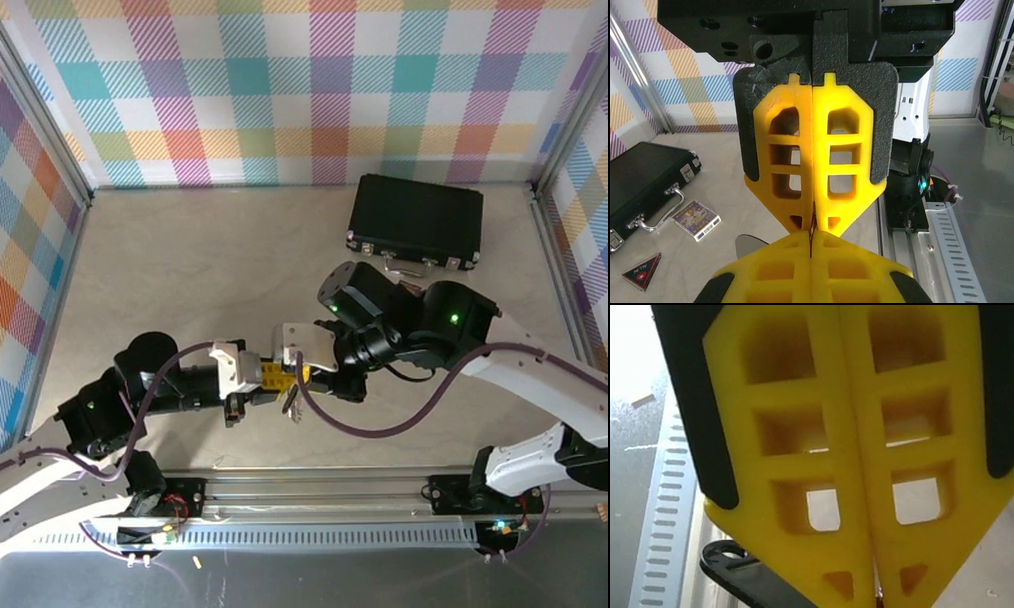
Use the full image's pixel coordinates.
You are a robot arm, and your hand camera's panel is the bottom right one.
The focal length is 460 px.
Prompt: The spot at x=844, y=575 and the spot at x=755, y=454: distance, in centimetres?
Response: ~2.5 centimetres

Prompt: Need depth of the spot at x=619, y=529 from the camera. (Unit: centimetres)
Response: ~41.1 centimetres

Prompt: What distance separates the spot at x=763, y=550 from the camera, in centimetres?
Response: ~7.4 centimetres

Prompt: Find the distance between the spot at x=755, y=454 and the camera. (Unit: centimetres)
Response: ~7.0 centimetres

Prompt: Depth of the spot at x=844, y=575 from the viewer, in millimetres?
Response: ~76 millimetres

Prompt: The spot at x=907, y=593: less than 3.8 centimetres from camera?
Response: no

